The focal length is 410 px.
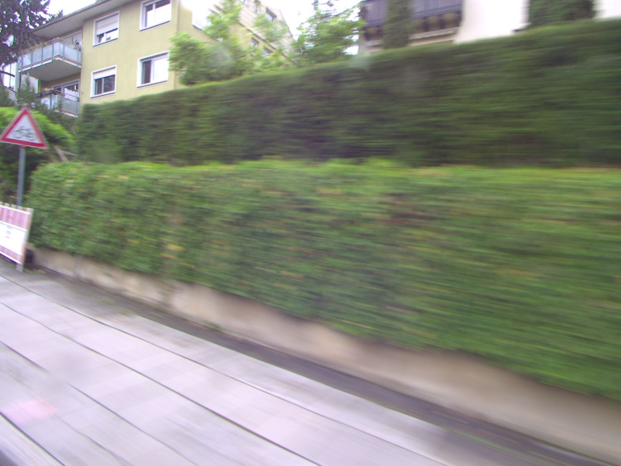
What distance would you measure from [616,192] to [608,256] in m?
0.43

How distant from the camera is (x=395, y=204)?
3.78 meters

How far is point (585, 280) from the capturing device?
293 centimetres

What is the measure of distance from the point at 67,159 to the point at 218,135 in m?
3.76

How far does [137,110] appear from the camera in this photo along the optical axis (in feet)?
24.3

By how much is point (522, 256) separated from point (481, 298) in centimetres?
44

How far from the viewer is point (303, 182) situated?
4.30 meters

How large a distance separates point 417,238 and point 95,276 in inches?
214

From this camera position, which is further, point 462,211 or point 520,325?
point 462,211

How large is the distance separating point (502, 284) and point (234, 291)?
9.34 feet

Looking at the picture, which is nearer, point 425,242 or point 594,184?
point 594,184

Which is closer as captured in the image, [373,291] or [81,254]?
[373,291]

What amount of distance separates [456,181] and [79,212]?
19.3 feet

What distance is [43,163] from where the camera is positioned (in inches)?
357

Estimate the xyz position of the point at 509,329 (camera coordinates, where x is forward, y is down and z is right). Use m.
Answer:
(3.16, 0.71, 1.53)

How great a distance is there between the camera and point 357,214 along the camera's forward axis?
12.8 ft

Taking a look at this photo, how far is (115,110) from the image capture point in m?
7.74

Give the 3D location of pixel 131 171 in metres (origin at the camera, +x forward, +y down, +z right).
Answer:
(6.08, -0.88, -2.67)

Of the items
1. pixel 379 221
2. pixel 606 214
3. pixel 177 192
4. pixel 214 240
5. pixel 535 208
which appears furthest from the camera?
pixel 177 192

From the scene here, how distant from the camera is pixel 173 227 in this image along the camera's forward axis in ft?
17.8

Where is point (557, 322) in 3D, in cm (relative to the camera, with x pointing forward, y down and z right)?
(302, 63, 180)

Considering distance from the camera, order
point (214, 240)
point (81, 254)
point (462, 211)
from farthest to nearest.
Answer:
point (81, 254) → point (214, 240) → point (462, 211)

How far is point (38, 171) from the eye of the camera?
29.8ft
